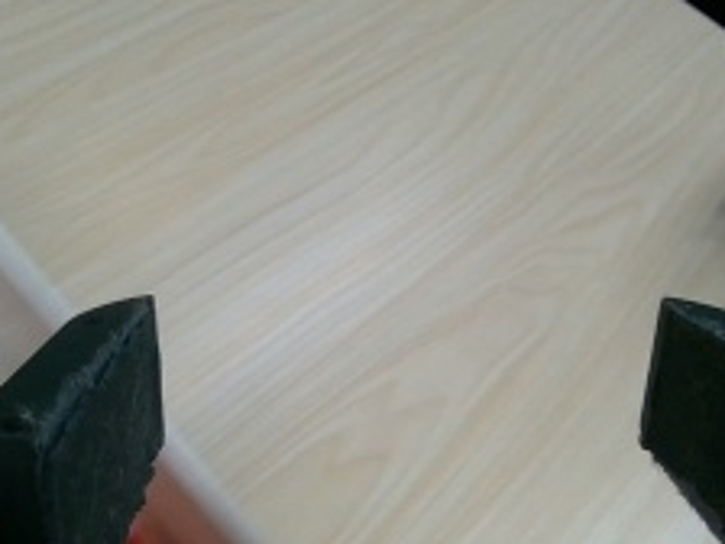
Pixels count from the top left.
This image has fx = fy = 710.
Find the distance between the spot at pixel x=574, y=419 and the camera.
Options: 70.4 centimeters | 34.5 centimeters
34.5 centimeters
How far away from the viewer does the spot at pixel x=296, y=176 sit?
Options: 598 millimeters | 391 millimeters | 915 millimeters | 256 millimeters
391 millimeters
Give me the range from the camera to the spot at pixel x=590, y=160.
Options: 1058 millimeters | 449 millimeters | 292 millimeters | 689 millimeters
449 millimeters
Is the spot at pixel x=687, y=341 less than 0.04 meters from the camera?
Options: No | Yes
No
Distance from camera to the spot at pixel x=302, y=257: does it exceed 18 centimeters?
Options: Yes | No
Yes
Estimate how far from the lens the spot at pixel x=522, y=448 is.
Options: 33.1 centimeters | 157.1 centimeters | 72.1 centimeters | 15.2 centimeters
33.1 centimeters
